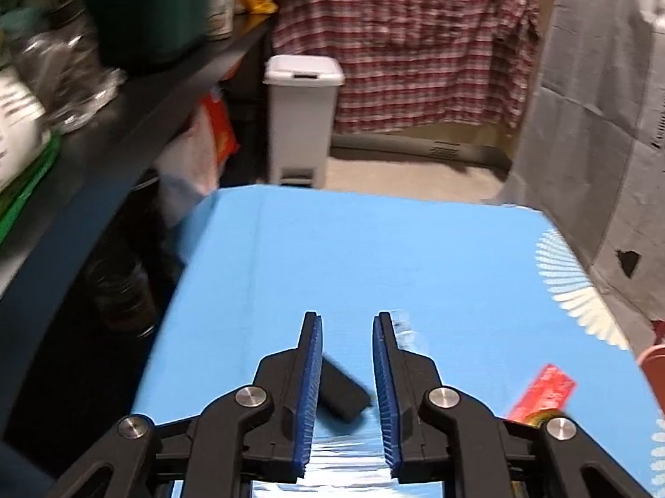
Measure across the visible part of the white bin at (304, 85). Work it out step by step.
True size ≈ 16.5 cm
Opposite edges: (269, 117), (332, 123)
Size in the image = √((332 - 269)² + (123 - 117)²) = 63 px
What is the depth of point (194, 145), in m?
0.560
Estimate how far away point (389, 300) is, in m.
0.363
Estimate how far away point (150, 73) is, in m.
0.376
